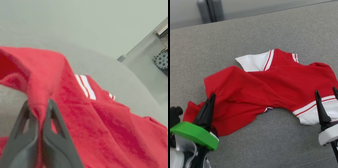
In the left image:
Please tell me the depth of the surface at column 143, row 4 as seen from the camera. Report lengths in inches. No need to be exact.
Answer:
39 inches
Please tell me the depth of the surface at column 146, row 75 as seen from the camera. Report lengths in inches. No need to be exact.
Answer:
98 inches
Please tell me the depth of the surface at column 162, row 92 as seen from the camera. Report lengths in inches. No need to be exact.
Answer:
96 inches
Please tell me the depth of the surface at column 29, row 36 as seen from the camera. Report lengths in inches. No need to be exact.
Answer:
15 inches
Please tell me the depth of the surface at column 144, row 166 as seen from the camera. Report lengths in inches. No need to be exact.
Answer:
11 inches
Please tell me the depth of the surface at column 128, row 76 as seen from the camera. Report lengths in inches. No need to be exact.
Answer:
24 inches
